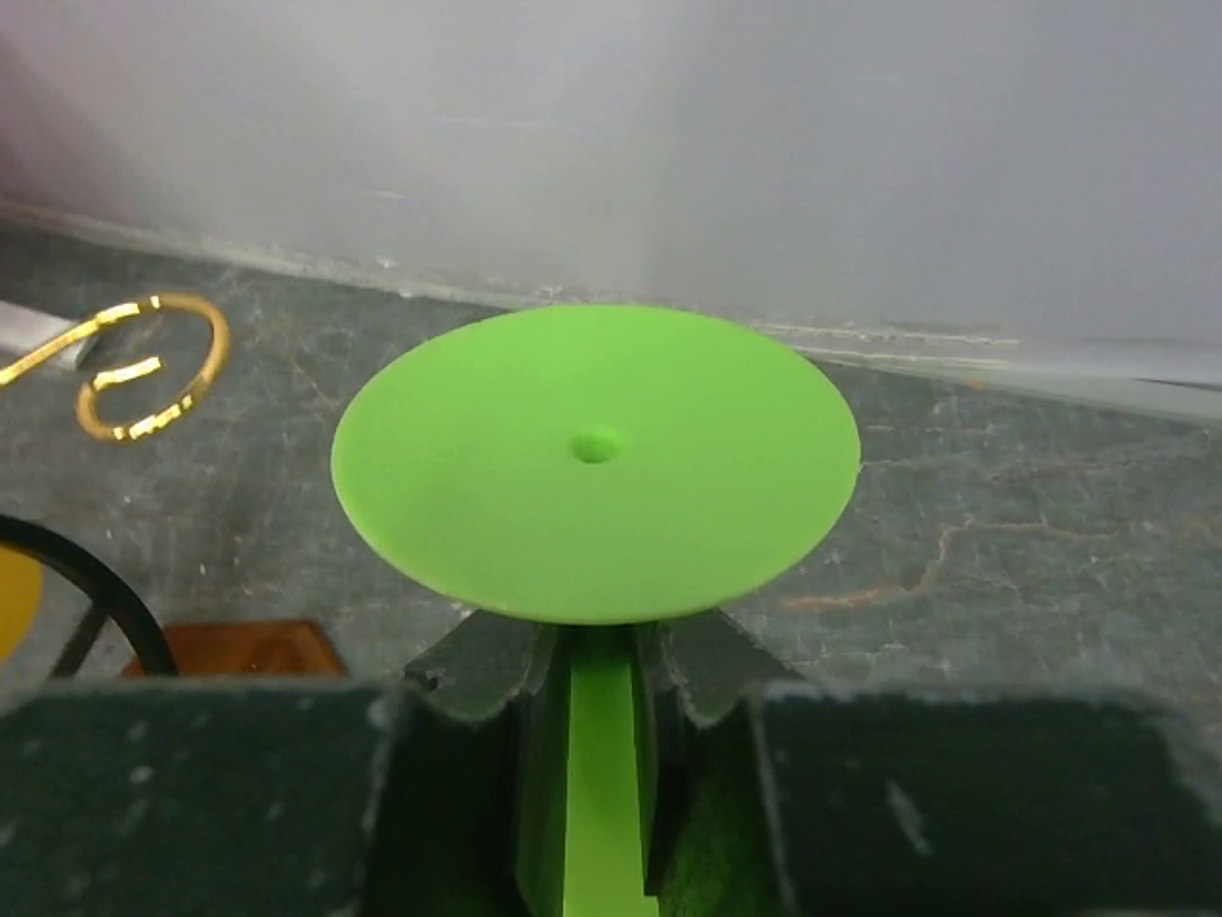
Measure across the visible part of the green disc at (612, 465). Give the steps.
Real size ≈ 7.0 cm
Opposite edges: (333, 465), (858, 465)
Apparent size = 858 − 333 = 525 px
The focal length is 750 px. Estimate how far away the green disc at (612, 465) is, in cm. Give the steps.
Depth = focal length × real size / apparent size = 750 × 7.0 / 525 = 10.0 cm
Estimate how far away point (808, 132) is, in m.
0.353
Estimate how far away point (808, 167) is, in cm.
37.1
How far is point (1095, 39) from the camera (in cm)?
29.1
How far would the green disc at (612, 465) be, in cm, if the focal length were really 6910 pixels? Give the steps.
Depth = focal length × real size / apparent size = 6910 × 7.0 / 525 = 92.1 cm
